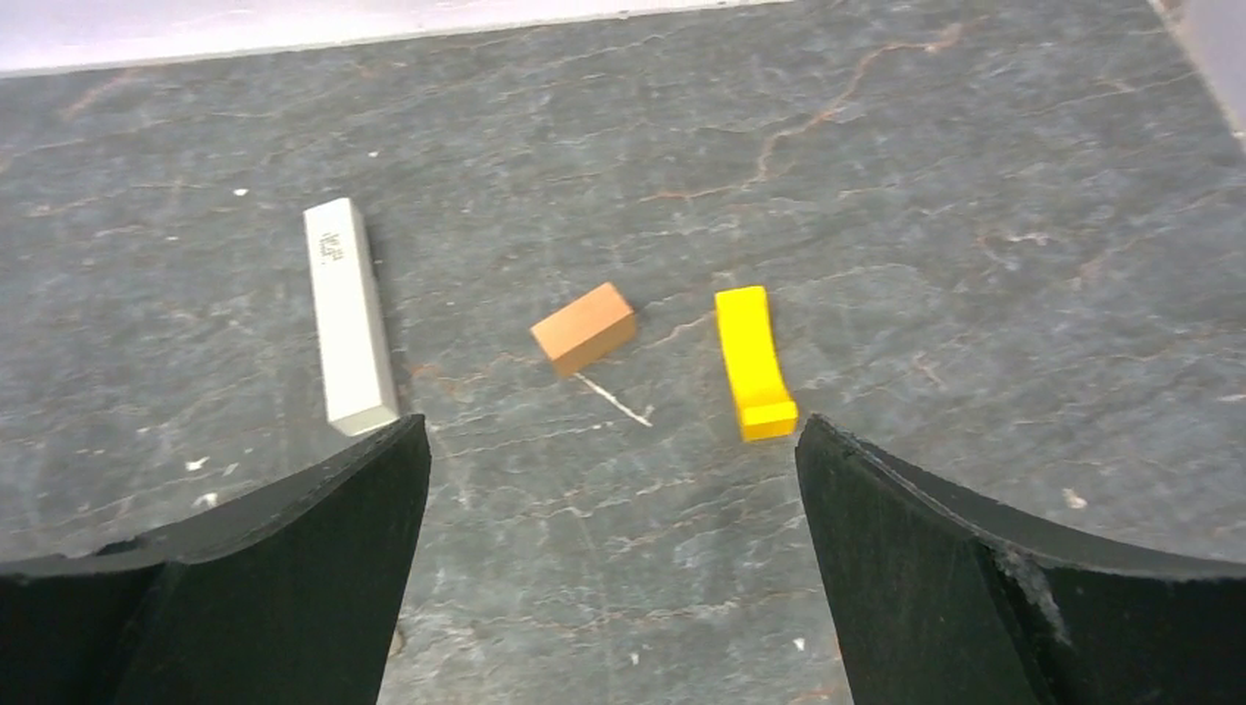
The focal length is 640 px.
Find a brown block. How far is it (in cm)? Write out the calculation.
Pixel: (589, 326)
Opposite edges: (547, 353), (628, 305)
Size in the image = √((628 − 547)² + (353 − 305)²) = 94 px
Real size ≈ 4.9 cm
Distance = focal length × real size / size in the image = 640 × 4.9 / 94 = 33.4 cm
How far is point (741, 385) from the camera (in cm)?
32.2
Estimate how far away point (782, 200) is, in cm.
38.6
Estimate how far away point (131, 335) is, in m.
0.401
